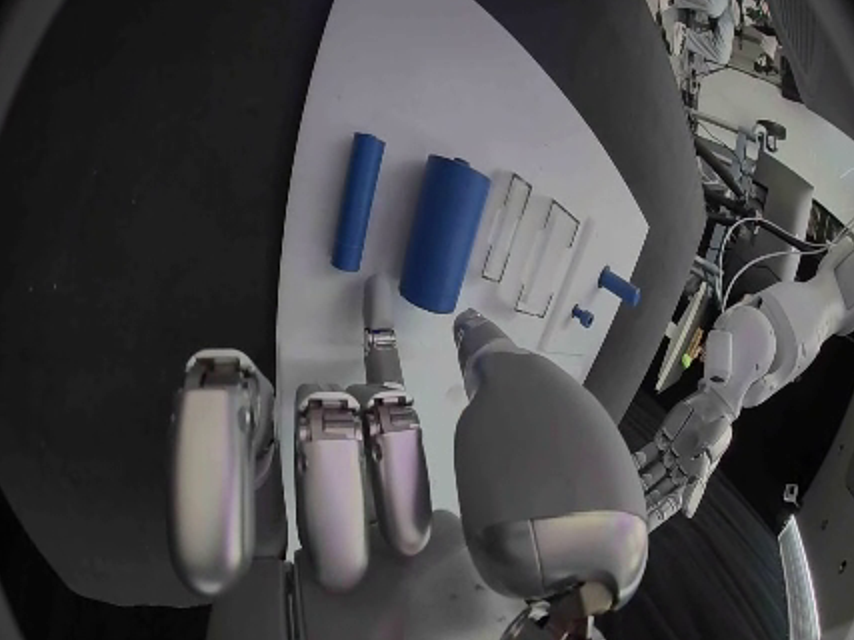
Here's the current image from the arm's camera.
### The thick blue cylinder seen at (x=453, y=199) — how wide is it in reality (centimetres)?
2.8 cm.

